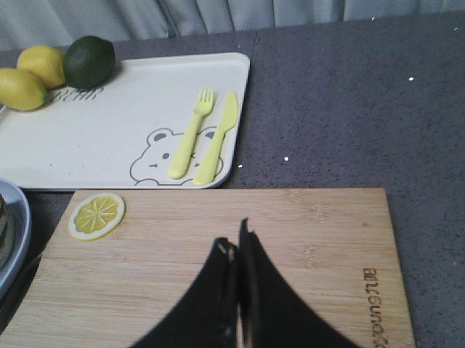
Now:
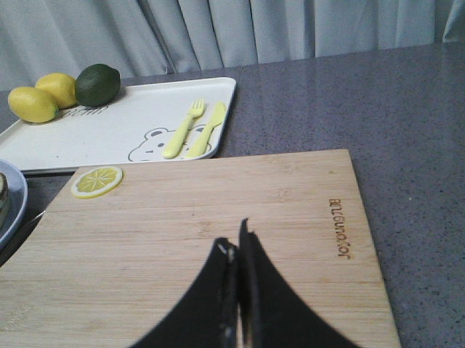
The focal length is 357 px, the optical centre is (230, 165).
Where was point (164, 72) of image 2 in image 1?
[165, 34]
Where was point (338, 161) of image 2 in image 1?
[373, 207]
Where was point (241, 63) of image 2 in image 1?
[255, 25]
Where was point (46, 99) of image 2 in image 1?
[32, 83]
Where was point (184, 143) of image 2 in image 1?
[193, 155]
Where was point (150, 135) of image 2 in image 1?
[153, 140]
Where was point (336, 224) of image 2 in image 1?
[372, 308]
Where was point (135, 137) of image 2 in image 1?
[136, 141]
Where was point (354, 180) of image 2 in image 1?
[392, 241]
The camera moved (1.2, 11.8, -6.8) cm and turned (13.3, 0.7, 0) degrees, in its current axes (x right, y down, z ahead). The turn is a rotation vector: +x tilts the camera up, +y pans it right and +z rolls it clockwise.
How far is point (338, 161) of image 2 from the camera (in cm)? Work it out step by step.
Match in image 1: (373, 207)
Lens distortion: small
Without the rotation = (373, 207) rotated by (-13.3, -0.7, 0) degrees = (376, 295)
Shift in y = 295 − 161 = 134 px
Pixels from centre = 295 − 165 = 130 px
Depth = (focal length × move down − pixels from centre × move ahead) / shift = (357 × 11.8 − 130 × (-6.8)) / 134 = (4212.6 − (-884)) / 134 = 5096.6 / 134 = 38.0 cm
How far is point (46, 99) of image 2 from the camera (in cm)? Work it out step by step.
Match in image 1: (32, 83)
Lens distortion: small
Without the rotation = (32, 83) rotated by (-13.3, -0.7, 0) degrees = (31, 167)
Shift in y = 167 − 99 = 68 px
Pixels from centre = 167 − 165 = 2 px
Depth = (focal length × move down − pixels from centre × move ahead) / shift = (357 × 11.8 − 2 × (-6.8)) / 68 = (4212.6 − (-13.6)) / 68 = 4226.2 / 68 = 62.1 cm
